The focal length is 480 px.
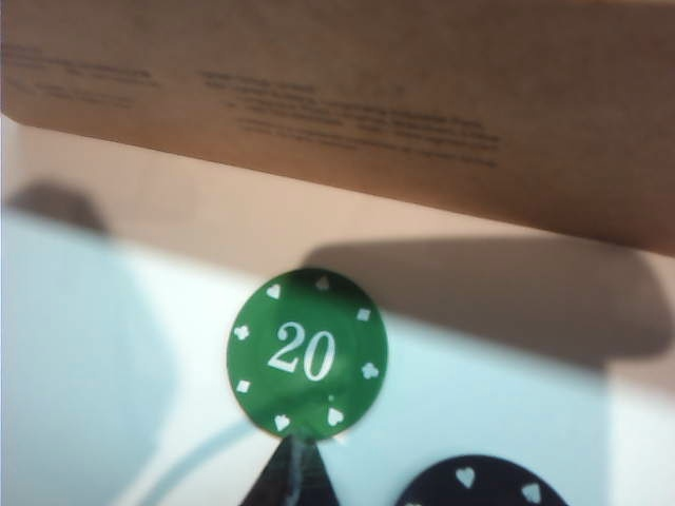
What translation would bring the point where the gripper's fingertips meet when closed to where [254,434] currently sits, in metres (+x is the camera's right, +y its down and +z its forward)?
(-0.011, 0.005, 0.014)

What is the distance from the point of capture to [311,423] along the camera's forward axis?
0.107 metres

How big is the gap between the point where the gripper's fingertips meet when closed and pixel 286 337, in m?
0.024

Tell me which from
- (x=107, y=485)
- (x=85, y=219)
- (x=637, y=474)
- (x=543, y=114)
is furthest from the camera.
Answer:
(x=85, y=219)

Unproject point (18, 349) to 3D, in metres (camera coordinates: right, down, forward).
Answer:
(-0.089, 0.027, 0.131)

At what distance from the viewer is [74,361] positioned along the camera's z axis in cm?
12.6

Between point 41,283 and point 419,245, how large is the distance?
10.5 centimetres

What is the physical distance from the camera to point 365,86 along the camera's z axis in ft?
0.243

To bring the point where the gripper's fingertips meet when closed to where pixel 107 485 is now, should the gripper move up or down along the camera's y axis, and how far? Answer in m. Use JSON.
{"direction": "down", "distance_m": 0.019}

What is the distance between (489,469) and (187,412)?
0.069 meters

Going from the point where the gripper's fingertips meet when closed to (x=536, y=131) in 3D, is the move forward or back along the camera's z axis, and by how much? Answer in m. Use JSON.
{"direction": "back", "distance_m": 0.024}

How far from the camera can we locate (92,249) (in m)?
0.133

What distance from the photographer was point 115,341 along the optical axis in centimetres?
12.4

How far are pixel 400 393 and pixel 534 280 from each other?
1.48 inches

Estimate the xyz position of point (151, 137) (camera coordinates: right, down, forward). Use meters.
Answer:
(-0.051, -0.030, 0.128)

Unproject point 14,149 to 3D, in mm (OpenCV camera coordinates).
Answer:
(-103, -32, 150)

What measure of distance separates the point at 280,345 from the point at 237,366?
12mm

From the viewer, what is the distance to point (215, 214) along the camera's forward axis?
0.415 ft

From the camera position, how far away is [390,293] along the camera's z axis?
11.0 cm

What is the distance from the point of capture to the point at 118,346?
0.406 feet

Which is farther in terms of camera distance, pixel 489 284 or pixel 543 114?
pixel 489 284

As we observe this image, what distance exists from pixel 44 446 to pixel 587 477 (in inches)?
4.98

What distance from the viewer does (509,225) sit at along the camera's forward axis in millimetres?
108

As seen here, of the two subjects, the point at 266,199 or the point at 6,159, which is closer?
the point at 266,199

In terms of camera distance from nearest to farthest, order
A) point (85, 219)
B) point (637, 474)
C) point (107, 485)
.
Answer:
point (637, 474) → point (107, 485) → point (85, 219)
